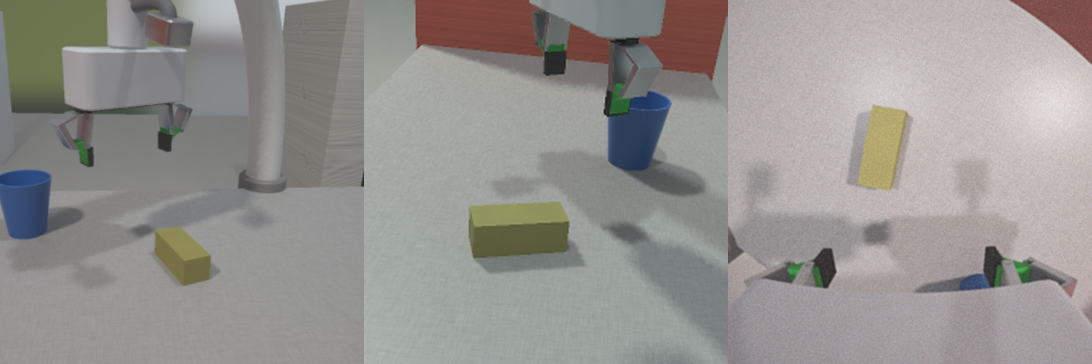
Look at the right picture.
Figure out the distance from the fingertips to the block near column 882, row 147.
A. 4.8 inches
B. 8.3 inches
A
